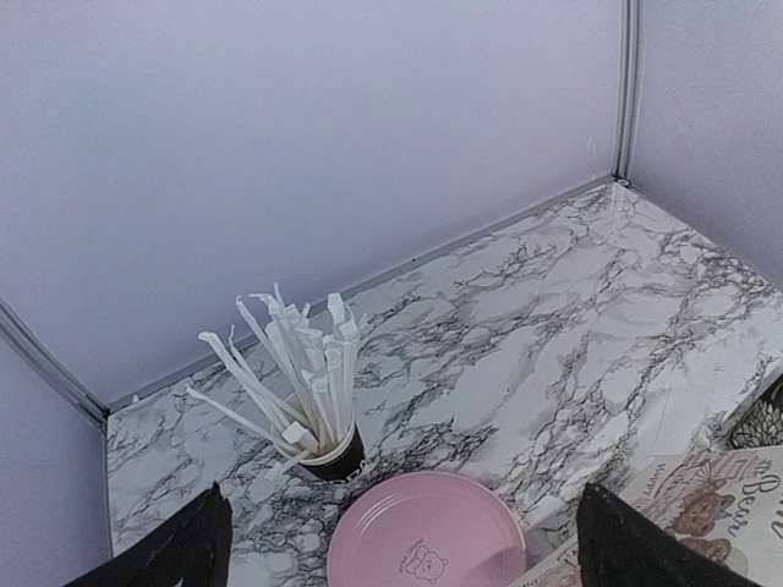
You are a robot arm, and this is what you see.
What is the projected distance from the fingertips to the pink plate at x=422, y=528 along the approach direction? about 195 millimeters
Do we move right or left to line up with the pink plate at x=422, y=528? right
